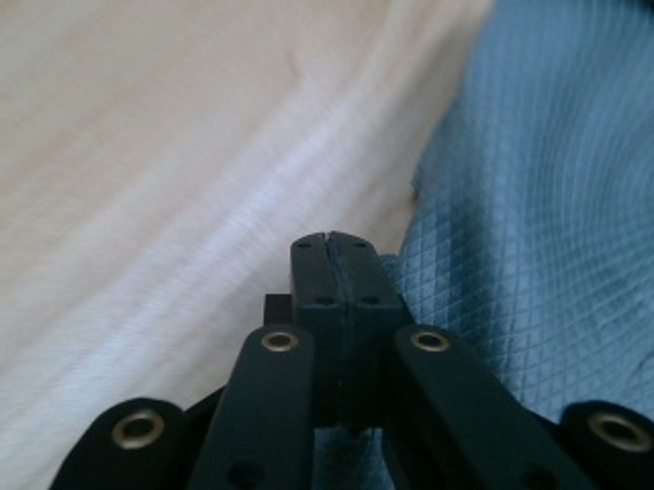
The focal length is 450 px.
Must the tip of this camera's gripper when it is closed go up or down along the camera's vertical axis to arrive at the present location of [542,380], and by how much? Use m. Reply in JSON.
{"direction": "down", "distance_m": 0.020}

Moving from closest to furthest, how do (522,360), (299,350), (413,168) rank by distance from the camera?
(299,350) < (522,360) < (413,168)

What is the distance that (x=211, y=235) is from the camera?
124 millimetres

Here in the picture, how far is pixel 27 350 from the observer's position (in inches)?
4.29

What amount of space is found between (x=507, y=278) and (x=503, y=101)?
0.039 metres

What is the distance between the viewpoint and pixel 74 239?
4.75 inches

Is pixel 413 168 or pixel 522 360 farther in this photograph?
pixel 413 168

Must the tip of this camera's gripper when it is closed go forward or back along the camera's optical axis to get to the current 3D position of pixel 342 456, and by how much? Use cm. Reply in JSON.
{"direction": "back", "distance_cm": 2.6}

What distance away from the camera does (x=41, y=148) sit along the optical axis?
0.131 meters

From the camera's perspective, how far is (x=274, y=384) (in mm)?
63

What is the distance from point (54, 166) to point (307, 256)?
0.091 meters

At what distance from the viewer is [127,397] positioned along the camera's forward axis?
107 millimetres

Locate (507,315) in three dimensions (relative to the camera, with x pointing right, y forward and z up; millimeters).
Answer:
(37, 95, -14)

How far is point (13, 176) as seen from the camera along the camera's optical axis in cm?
12.6

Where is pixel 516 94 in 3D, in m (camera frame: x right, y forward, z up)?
(0.041, 0.102, 0.033)

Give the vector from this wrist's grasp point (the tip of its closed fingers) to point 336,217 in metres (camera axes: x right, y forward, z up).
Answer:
(0.004, 0.015, 0.016)

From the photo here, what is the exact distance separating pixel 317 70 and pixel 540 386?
0.369 ft

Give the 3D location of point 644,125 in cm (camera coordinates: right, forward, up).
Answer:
(8.3, 12.5, 3.2)

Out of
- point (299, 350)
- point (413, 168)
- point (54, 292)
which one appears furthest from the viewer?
point (413, 168)

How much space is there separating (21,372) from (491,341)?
114 millimetres

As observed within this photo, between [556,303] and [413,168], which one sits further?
[413,168]

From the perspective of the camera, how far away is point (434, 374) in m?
0.067

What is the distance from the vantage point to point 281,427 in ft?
0.179

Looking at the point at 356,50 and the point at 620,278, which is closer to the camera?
the point at 620,278

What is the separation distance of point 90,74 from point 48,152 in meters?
0.032

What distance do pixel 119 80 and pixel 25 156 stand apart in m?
0.039

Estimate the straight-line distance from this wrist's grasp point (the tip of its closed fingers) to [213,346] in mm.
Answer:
34
